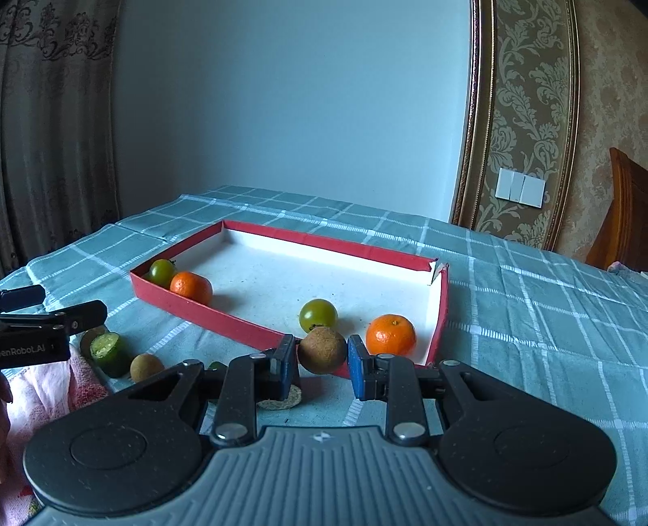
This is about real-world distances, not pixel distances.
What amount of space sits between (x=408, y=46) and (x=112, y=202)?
46.79 inches

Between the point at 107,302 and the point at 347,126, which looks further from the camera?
the point at 347,126

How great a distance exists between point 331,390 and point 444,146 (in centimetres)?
82.1

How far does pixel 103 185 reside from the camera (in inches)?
36.70

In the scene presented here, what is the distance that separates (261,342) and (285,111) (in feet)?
2.609

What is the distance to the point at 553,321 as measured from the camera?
12.32 inches

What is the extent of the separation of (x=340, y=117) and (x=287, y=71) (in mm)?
222

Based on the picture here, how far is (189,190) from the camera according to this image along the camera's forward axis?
97.4cm

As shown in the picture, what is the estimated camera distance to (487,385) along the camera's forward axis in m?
0.072

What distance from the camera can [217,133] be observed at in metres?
0.879

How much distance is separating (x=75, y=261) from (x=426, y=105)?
926 mm

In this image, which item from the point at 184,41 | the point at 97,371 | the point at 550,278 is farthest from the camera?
the point at 184,41

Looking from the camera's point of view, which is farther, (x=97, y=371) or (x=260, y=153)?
(x=260, y=153)

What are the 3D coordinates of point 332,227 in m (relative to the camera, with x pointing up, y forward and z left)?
(0.076, 0.544, -0.022)

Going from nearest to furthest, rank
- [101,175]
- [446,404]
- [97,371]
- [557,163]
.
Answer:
[446,404] < [97,371] < [557,163] < [101,175]

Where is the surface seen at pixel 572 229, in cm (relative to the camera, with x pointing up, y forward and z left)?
(14.6, 80.4, -90.7)

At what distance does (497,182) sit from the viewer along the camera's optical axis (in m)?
0.750

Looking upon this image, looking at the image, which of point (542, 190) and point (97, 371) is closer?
point (97, 371)

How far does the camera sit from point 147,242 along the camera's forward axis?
0.436 m

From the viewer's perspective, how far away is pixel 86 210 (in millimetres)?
873

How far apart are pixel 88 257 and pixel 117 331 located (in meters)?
0.230

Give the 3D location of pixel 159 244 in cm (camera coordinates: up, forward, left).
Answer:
(3.9, 43.3, 25.5)

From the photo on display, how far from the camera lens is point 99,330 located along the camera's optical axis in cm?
21.0
